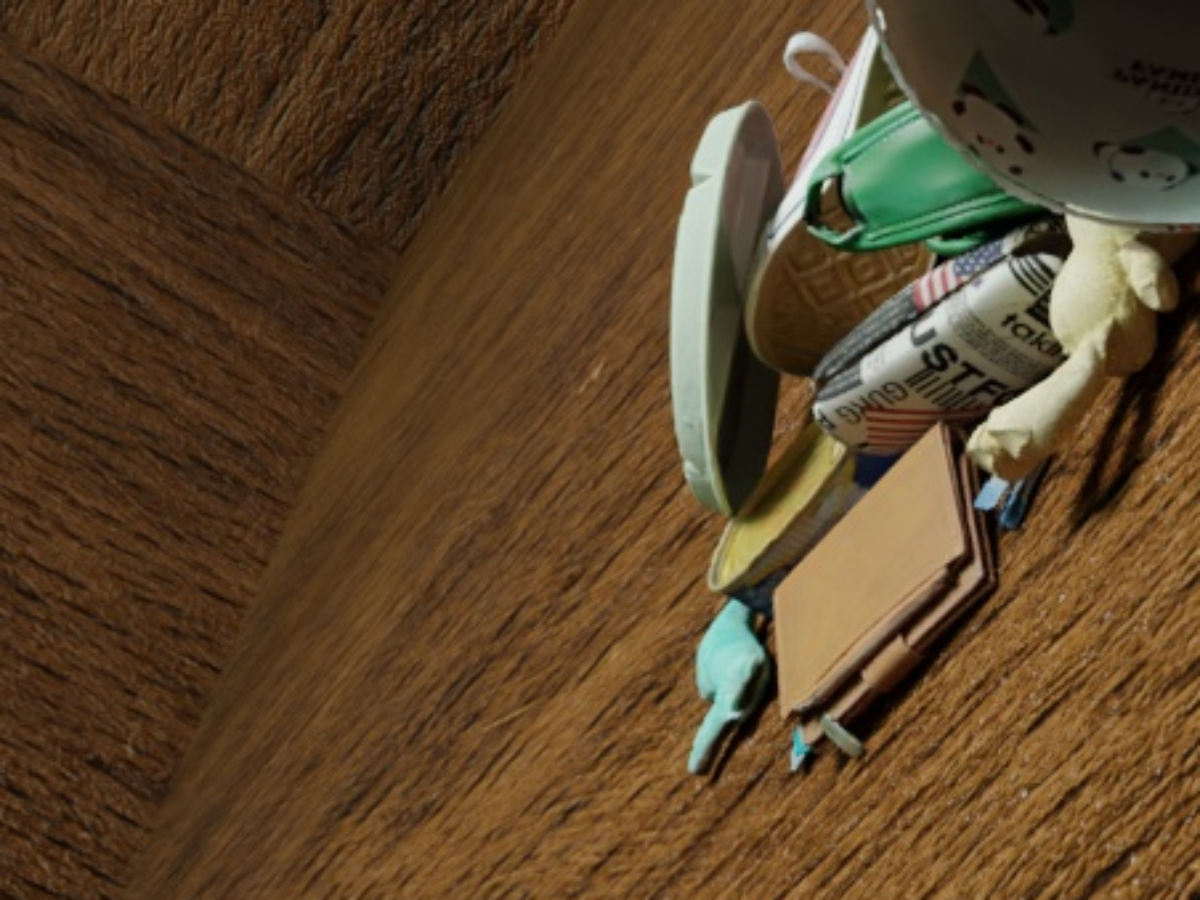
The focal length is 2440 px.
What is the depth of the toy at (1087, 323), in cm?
103.8
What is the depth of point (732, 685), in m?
1.256
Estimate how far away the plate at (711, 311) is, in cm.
133.4
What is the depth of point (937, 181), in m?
1.121
